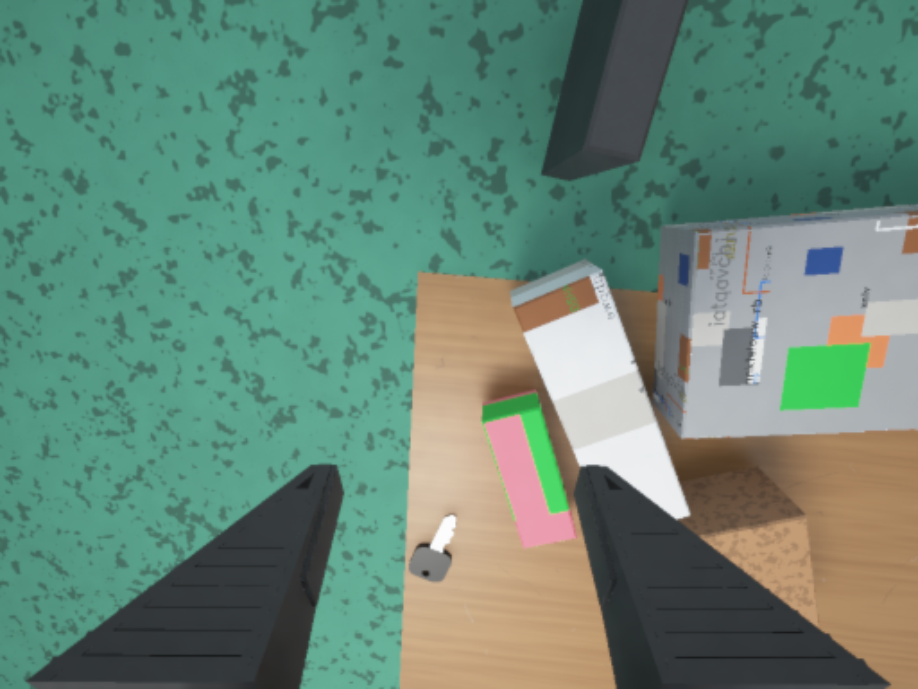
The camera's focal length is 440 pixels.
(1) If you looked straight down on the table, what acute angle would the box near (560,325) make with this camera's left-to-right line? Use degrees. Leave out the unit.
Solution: 66
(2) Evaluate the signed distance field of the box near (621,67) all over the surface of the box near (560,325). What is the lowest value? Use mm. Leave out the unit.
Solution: 29
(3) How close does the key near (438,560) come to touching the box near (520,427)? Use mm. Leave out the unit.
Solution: 28
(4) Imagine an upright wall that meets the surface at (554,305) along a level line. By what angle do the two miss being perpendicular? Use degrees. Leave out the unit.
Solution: 0
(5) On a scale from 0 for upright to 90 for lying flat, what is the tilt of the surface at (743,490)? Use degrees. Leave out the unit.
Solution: 0
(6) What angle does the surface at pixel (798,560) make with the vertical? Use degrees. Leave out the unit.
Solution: 90
